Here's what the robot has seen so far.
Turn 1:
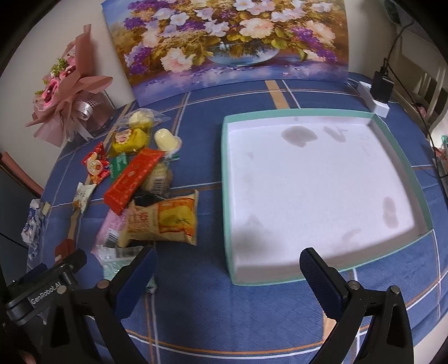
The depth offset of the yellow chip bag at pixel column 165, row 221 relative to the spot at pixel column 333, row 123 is -5.9 cm.
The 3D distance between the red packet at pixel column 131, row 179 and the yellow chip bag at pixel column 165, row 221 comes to 9.3 cm.
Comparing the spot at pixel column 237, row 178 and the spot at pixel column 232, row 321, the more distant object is the spot at pixel column 237, row 178.
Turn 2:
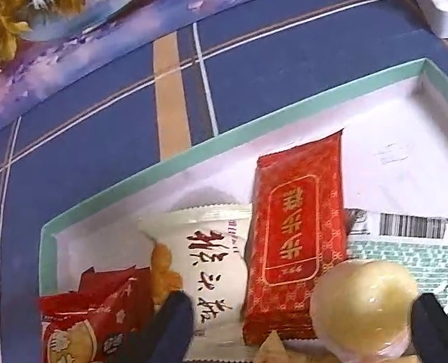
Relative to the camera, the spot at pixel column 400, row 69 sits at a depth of 20.6 cm.
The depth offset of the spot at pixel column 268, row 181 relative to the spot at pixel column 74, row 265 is -3.8 cm.
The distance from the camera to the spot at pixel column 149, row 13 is 34.3 cm.
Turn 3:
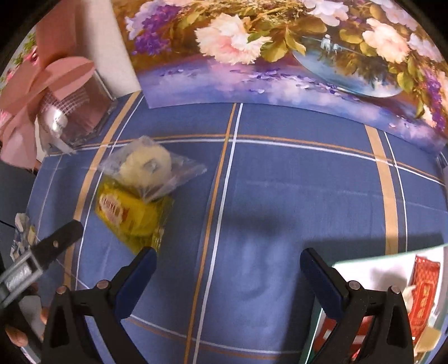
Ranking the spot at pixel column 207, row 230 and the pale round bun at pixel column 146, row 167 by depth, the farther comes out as the spot at pixel column 207, row 230.
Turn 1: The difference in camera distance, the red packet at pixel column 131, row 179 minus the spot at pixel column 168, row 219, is 3.7 cm.
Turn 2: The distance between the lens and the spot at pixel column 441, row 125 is 20.5 cm.
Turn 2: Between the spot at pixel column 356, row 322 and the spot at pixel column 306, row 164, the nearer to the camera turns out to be the spot at pixel column 356, row 322.
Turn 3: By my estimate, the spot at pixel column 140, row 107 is 25.8 cm from the camera.
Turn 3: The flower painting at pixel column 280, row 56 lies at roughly 14.4 cm from the camera.
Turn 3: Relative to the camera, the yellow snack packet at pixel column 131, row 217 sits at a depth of 13.5 cm.
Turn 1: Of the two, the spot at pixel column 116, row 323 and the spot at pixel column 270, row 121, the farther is the spot at pixel column 270, row 121.
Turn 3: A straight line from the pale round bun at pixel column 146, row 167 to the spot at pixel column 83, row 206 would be 16.8 cm long.
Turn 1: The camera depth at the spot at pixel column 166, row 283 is 17.6 cm.
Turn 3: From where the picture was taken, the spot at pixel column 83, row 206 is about 19.9 cm away.
